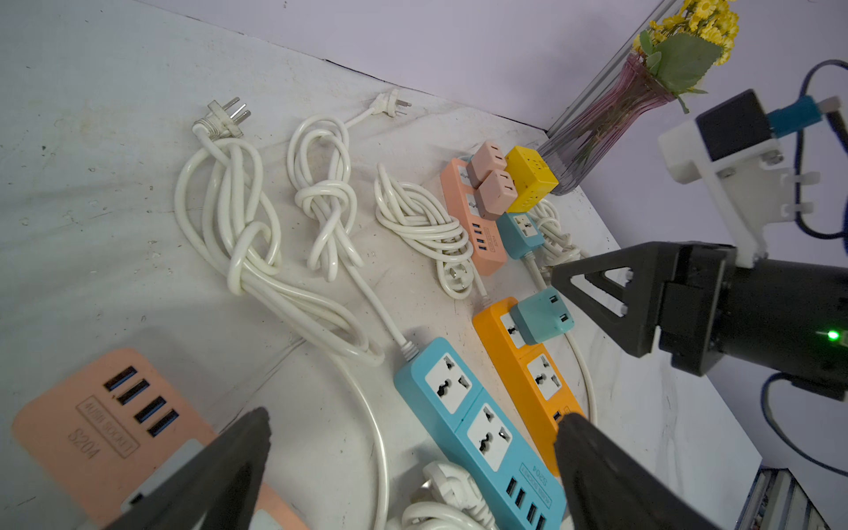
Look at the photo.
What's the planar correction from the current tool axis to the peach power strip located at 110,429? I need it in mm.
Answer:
Correction is 150 millimeters left and 46 millimeters down.
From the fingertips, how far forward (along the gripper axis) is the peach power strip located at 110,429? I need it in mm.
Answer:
32 millimeters more.
